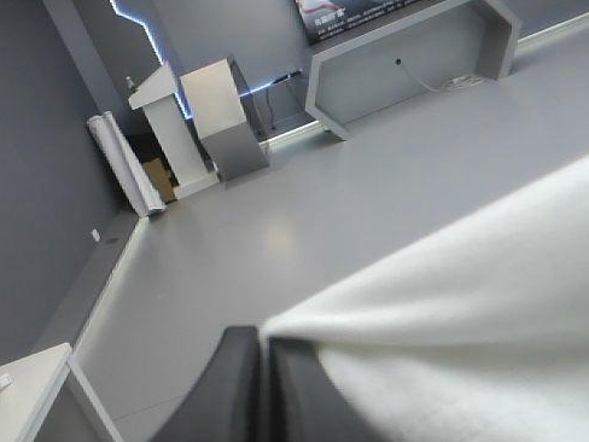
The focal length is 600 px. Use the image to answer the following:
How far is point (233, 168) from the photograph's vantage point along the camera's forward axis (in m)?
5.572

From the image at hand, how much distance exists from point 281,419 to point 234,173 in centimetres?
554.8

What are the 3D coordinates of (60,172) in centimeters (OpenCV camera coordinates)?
(-180.2, -37.8, 452.6)

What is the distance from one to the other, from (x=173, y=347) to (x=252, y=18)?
3398 millimetres

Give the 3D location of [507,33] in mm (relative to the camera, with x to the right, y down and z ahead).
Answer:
(1720, -1526, 4956)

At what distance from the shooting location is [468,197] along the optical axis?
3357 mm

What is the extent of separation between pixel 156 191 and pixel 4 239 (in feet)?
7.661

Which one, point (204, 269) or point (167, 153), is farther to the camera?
point (167, 153)

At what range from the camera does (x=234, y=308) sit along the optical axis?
3.281 metres

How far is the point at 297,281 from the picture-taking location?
3.283 meters

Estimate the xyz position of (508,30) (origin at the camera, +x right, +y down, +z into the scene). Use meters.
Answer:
(1.724, -1.540, 4.938)

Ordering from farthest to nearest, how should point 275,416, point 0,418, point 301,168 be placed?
point 301,168 → point 0,418 → point 275,416

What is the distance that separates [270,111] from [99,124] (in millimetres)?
1626

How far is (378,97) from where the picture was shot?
5507 millimetres

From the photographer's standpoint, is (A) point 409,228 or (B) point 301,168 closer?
(A) point 409,228

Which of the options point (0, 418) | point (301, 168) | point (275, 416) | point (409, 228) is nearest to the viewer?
point (275, 416)

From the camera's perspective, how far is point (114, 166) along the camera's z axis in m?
5.498

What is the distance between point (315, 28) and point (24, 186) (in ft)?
9.496

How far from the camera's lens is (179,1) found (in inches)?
209.74

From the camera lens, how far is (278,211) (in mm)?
4324

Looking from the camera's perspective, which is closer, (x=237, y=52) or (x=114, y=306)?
(x=114, y=306)

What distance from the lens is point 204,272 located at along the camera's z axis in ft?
12.741

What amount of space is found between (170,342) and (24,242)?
1.228m
